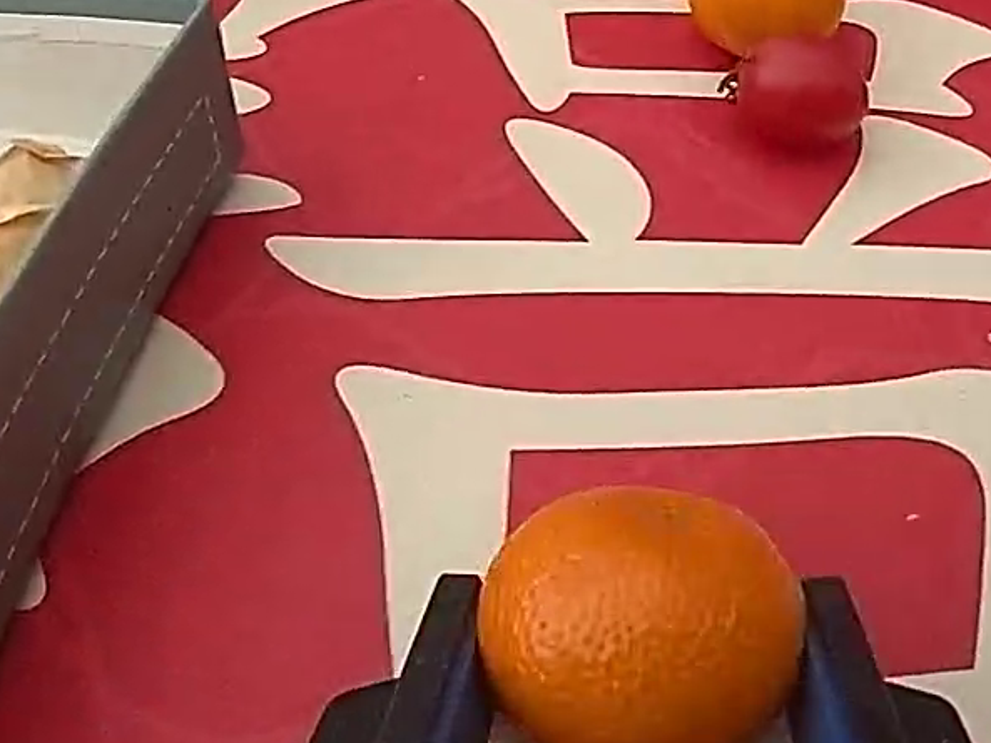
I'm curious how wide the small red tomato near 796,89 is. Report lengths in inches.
Maybe 1.0 in.
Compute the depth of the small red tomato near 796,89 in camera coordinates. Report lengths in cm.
The small red tomato near 796,89 sits about 18.1 cm away.
